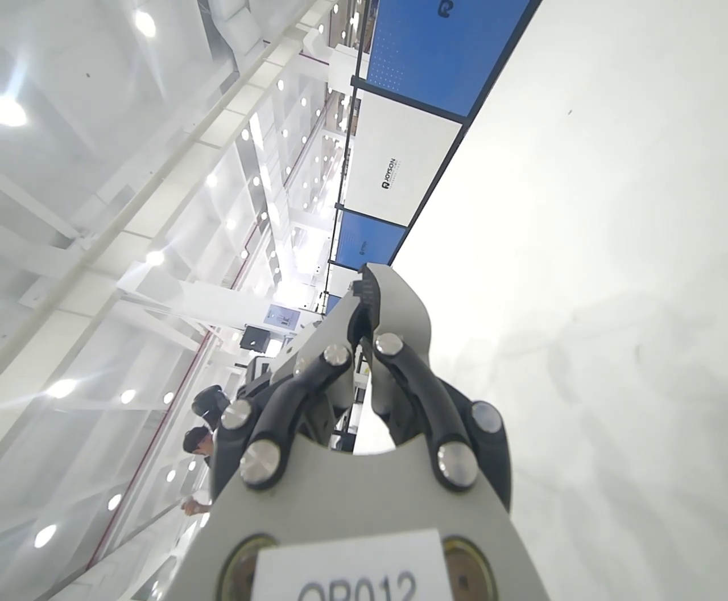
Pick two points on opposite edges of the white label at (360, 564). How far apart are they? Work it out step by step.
True span ≈ 3.6 cm
Endpoints: (256, 564), (445, 564)
Span in the image = 445 - 256 = 189 px
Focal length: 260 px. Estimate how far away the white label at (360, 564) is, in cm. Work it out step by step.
Depth = focal length · true span / span in the image = 260 · 3.6 / 189 = 5.0 cm
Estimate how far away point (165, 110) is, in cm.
423.1
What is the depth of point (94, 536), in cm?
453.1
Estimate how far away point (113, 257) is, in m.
3.95
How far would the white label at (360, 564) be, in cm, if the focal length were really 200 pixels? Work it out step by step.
Depth = focal length · true span / span in the image = 200 · 3.6 / 189 = 3.8 cm
